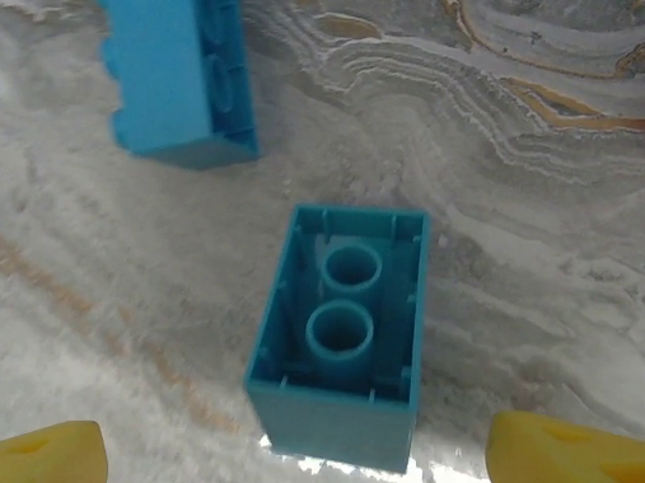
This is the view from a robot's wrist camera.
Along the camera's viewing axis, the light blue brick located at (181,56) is 9.8cm out.
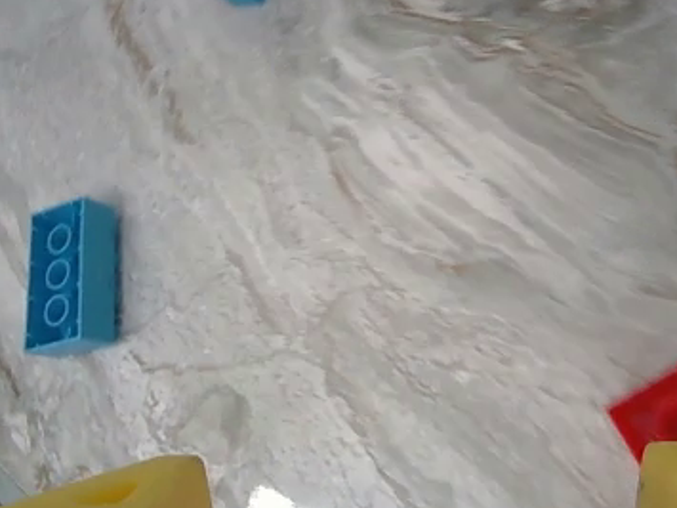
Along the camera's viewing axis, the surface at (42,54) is 41.3cm out.
